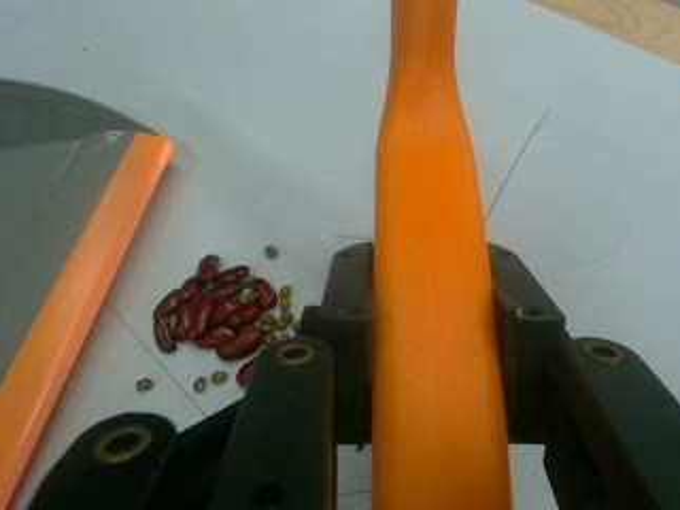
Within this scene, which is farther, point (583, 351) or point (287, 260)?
point (287, 260)

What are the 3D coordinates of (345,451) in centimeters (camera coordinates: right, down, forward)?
(0.2, 6.4, 15.0)

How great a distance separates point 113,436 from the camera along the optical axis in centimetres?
6.1

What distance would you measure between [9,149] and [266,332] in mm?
174

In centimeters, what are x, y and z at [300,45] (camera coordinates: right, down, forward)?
(-2.3, -12.4, 27.6)

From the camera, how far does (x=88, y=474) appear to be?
5.5cm

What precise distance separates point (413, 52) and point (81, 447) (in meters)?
0.11

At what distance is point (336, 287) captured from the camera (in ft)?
0.29

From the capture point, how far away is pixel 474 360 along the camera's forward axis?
78 millimetres

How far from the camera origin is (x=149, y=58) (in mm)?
279

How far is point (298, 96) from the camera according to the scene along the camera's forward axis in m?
0.25

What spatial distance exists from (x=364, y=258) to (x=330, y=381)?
0.141 ft

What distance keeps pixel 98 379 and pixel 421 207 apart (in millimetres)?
142

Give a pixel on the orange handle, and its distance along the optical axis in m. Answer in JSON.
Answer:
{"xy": [430, 264], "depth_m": 0.089}

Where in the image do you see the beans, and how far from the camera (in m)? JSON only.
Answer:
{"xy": [217, 317], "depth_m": 0.179}

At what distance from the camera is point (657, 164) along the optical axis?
0.684 feet

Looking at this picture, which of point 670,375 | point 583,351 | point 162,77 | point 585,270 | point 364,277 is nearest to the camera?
point 583,351

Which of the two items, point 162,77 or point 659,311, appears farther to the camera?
point 162,77

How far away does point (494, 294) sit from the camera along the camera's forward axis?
8.5 centimetres
